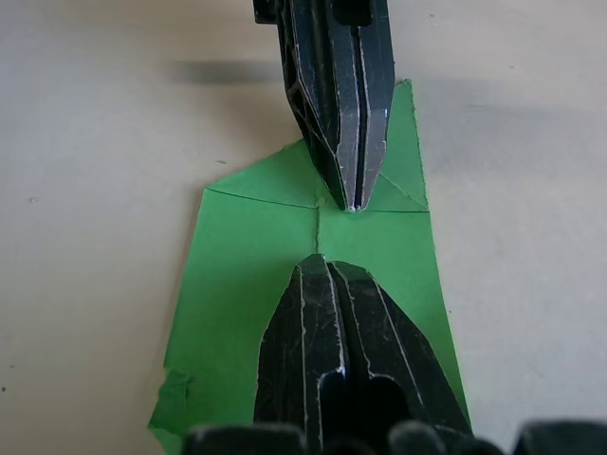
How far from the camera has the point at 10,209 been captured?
0.333 ft

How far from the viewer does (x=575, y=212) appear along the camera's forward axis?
12.5 centimetres

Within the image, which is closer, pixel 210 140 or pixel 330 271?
pixel 330 271

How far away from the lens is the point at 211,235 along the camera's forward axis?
106 mm

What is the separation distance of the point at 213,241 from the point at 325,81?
55 mm

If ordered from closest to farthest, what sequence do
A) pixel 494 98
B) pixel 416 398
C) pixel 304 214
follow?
1. pixel 416 398
2. pixel 304 214
3. pixel 494 98

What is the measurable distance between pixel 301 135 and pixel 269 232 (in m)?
0.04

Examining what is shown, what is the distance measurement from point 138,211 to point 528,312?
114 millimetres

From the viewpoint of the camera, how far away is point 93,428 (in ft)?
0.25

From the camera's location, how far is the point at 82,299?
0.09m

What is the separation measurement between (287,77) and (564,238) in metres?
0.10

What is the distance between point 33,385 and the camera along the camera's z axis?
81mm

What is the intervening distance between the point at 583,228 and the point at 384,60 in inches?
3.41

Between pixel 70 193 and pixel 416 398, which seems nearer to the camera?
pixel 416 398

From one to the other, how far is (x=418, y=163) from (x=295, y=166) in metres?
0.04

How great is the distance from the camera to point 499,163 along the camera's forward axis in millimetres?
132

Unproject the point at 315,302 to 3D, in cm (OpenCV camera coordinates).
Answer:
(0.2, 1.5, 7.1)

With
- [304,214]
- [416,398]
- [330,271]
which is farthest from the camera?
[304,214]

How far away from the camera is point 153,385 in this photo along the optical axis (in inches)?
3.29

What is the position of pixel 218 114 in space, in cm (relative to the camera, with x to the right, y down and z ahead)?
(-3.0, -3.8, 12.8)

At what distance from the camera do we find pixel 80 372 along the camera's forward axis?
0.270 feet

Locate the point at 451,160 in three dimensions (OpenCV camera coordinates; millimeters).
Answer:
(52, -23, 130)

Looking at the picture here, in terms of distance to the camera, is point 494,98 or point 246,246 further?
point 494,98
